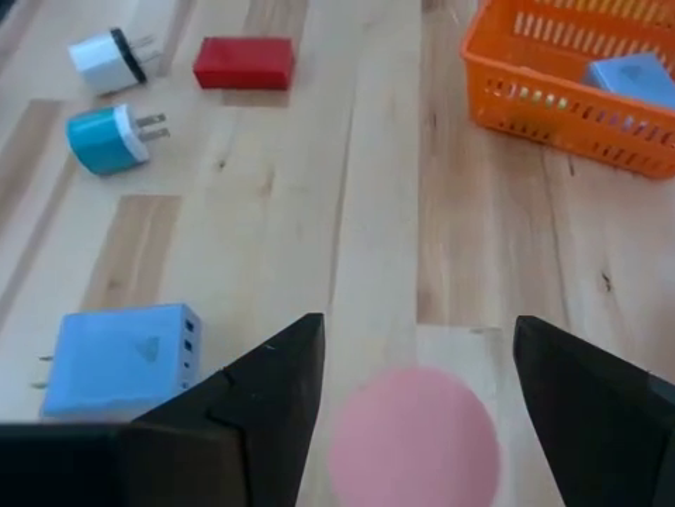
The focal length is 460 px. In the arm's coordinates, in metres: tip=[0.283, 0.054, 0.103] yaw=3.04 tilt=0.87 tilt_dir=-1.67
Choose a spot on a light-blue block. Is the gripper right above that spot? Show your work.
Light-blue block: at (636, 78)
Spot straight below the gripper: (415, 360)
Error right in the picture ~ 0.144 m
Error up in the picture ~ 0.191 m
Picture right, in the arm's axes = (cos(yaw), sin(yaw)) = (cos(3.04), sin(3.04)) = (-0.995, 0.101)
Picture up, in the arm's axes = (-sin(yaw), cos(yaw)) = (-0.101, -0.995)
Move = error right * picture right + error up * picture up = 0.144 * (-0.995, 0.101) + 0.191 * (-0.101, -0.995) = (-0.163, -0.176) m
New position = tip + move = (0.283, 0.054) + (-0.163, -0.176) = (0.120, -0.122) m
Distance to move = sqrt((-0.163)**2 + (-0.176)**2) = 0.240 m
Lined up (within 0.02 m)? 0.240 >= 0.02, so no
